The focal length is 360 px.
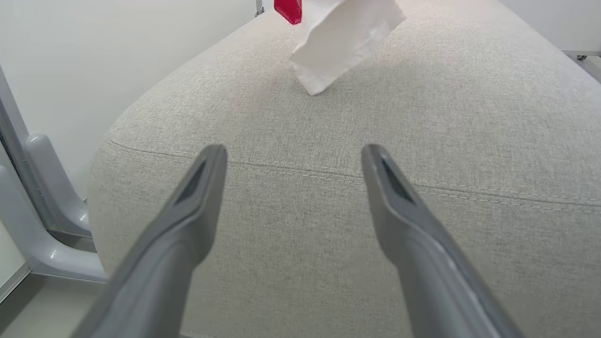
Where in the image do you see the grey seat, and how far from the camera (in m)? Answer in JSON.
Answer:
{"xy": [422, 170], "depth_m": 0.263}

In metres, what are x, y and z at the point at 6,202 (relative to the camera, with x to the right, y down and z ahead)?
(-0.414, 0.048, 0.496)

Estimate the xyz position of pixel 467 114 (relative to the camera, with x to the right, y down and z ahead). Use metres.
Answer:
(0.139, -0.045, 0.289)

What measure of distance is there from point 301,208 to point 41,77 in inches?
19.75

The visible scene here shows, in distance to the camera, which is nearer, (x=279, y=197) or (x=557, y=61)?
(x=279, y=197)

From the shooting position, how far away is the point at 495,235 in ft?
0.808

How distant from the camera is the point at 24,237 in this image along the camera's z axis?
53.1 cm

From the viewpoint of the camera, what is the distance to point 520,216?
0.796ft

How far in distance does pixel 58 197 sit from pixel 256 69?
43.4 cm

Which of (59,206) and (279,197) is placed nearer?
(279,197)

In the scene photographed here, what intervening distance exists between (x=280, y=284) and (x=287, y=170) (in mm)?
101

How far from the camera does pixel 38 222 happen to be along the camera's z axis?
1.806ft

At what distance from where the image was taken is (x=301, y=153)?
0.286m

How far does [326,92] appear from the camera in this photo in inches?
12.90

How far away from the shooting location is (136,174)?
321 mm

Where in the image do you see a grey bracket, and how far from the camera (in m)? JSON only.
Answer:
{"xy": [24, 206], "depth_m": 0.525}

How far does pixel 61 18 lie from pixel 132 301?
652 millimetres

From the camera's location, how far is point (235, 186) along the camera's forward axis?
0.293 meters

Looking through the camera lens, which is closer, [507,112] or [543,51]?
[507,112]
